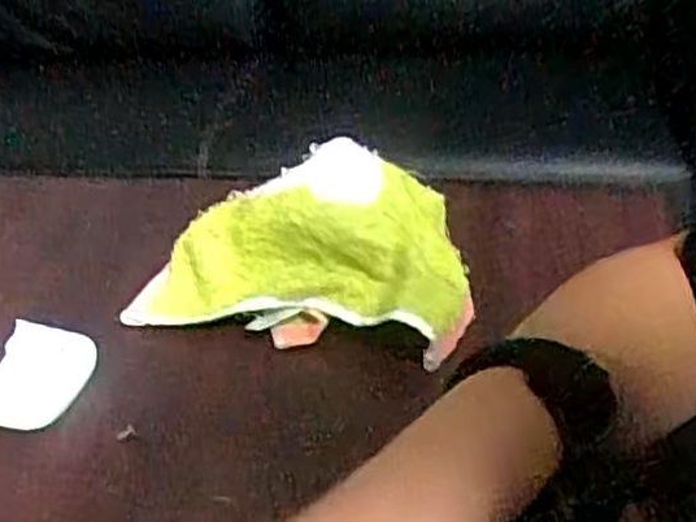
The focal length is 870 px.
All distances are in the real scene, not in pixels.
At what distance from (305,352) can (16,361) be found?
0.180 meters

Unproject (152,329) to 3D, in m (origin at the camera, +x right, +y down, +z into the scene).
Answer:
(-0.123, 0.043, 0.543)

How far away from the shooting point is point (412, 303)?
0.488 m

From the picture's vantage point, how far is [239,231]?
55.7cm

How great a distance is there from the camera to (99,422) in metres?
0.462

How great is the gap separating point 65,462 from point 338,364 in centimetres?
15.9

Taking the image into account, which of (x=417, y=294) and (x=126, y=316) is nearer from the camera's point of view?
(x=417, y=294)

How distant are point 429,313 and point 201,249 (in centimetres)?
16.7

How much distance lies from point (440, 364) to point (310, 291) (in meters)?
0.090

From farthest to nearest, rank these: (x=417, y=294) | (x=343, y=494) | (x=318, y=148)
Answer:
(x=318, y=148) > (x=417, y=294) > (x=343, y=494)

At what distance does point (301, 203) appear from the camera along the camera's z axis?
1.740 feet

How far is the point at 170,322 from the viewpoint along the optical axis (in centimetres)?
54.1

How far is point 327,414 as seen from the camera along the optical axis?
50.4 centimetres

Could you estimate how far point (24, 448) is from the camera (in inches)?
17.74

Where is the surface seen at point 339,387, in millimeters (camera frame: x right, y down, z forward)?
(-5, 73, 501)

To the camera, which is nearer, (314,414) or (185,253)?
(314,414)

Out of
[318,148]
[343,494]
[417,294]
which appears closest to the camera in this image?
[343,494]

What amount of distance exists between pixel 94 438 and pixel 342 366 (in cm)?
14.3

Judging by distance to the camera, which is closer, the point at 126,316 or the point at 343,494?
the point at 343,494

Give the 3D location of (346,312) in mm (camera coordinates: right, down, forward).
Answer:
(-1, 30, 516)

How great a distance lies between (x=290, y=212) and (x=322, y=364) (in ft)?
0.318

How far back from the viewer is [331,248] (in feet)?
1.709

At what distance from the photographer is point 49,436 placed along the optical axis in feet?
1.507
